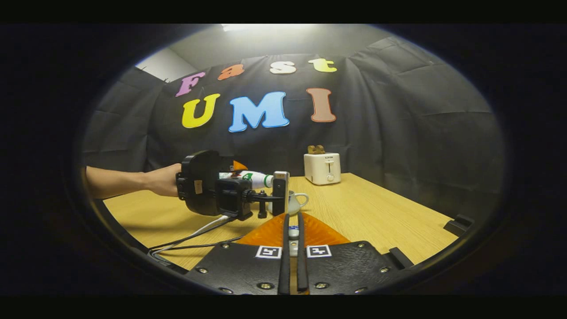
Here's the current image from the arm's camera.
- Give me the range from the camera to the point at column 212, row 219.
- about 0.284 m
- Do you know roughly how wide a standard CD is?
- About 12 cm
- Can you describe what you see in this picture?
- A hand holds a black gripper device above a wooden table with a white toaster on it, and colorful letters spelling "Fast UMI" hang on a black curtain behind.
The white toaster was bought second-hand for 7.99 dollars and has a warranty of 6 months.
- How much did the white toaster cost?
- 7.99 dollars
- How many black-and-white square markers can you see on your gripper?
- Two
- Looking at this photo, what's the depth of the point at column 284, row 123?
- about 0.698 m
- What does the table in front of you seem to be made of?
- Light wood
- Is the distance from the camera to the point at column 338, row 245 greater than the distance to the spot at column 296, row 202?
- nope
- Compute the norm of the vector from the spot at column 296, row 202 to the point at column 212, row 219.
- about 0.226 m
